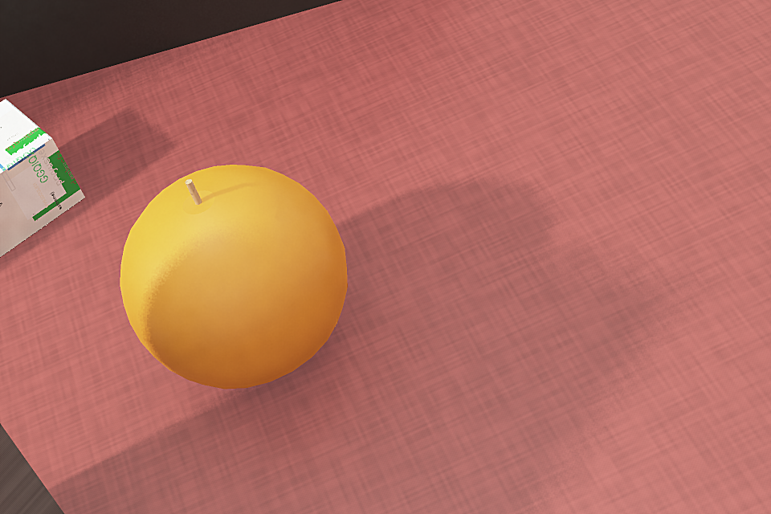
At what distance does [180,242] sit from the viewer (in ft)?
1.75

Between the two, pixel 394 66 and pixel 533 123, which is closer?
pixel 533 123

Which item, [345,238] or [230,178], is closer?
[230,178]

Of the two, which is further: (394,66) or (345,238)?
(394,66)

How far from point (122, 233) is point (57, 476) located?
0.13 m

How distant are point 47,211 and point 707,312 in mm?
298

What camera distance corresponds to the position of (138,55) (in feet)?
2.48

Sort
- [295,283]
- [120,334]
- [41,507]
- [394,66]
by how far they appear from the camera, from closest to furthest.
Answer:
[41,507], [295,283], [120,334], [394,66]

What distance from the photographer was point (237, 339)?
1.751ft

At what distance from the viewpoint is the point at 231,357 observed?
1.768ft

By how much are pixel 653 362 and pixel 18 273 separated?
0.28 m

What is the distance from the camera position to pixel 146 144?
2.317 feet

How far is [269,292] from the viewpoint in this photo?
20.91 inches

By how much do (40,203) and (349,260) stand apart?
0.15 metres

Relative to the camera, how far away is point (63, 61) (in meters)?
0.75

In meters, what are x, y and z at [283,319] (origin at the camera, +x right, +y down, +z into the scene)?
(-0.036, 0.022, 0.536)

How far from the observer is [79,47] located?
749 millimetres

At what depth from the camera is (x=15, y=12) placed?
2.402 feet

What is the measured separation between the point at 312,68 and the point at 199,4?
2.77 inches

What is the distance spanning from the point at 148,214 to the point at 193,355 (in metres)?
0.06

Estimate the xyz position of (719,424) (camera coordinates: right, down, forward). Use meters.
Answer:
(0.111, 0.056, 0.512)

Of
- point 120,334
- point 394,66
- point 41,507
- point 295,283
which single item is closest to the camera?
point 41,507

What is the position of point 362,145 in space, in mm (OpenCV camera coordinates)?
(-10, -48, 664)
